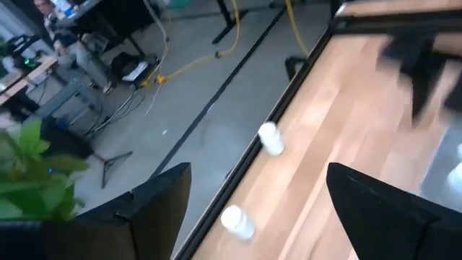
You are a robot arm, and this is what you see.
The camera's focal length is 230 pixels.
Looking at the image, how far left or right of the fingertips is the bottles near x=271, y=137? Measure in m. Answer: right by 0.067
Tell me the distance from the viewpoint to the bottles near x=271, y=137. Measure in m. Leave out the unit. Answer: 0.485
